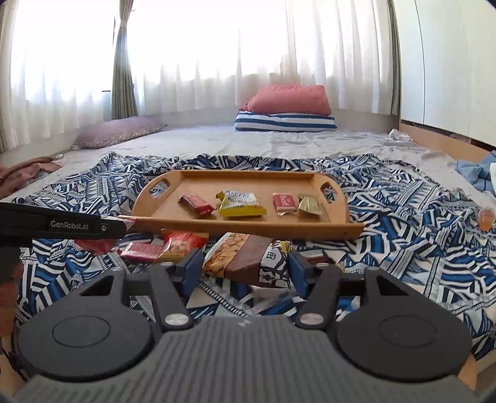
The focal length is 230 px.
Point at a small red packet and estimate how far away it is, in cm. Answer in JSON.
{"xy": [283, 203], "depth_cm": 39.7}
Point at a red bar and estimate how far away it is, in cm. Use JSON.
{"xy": [197, 205], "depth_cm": 37.5}
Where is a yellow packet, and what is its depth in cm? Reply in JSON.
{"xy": [240, 203], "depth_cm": 38.3}
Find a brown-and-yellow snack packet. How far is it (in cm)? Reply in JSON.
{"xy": [248, 256], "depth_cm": 14.2}
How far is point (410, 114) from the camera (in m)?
1.20
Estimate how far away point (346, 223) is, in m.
0.31
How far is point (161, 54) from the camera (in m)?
1.57
